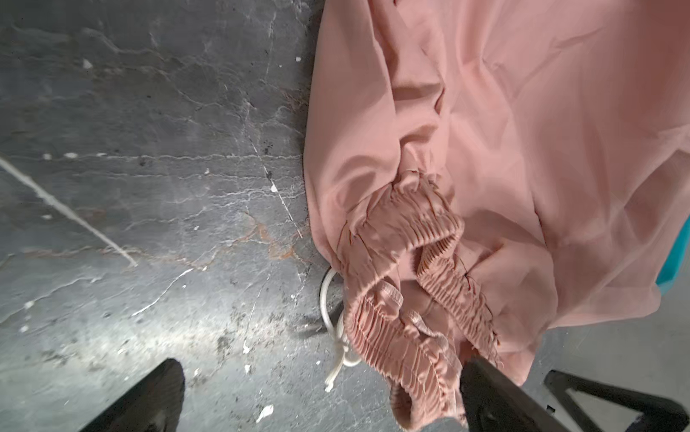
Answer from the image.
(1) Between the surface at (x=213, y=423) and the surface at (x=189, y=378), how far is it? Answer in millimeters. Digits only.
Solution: 35
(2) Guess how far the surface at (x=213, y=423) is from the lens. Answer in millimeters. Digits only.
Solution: 165
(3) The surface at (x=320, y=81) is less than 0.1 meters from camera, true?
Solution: No
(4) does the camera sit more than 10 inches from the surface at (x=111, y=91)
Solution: No
